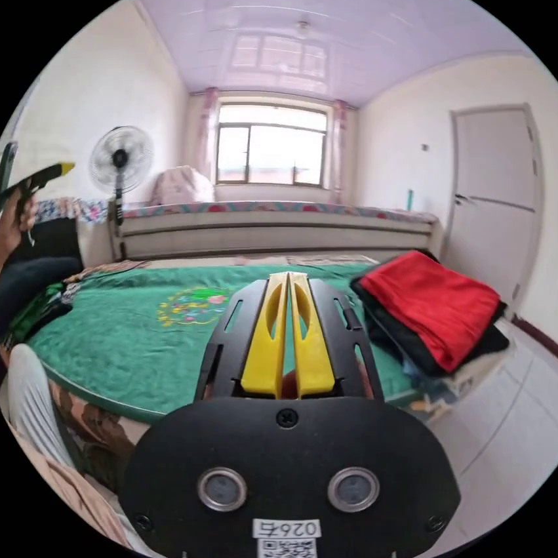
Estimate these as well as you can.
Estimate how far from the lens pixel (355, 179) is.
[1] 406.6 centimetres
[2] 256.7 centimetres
1

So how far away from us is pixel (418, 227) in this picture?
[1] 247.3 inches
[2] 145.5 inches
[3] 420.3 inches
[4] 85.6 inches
4

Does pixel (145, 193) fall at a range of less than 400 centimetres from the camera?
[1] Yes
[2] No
1

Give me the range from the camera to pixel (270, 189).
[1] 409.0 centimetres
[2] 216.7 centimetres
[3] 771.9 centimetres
1

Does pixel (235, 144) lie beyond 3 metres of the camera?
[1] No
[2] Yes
2

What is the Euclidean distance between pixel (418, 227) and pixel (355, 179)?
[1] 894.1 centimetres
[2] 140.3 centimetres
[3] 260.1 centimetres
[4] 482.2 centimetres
3

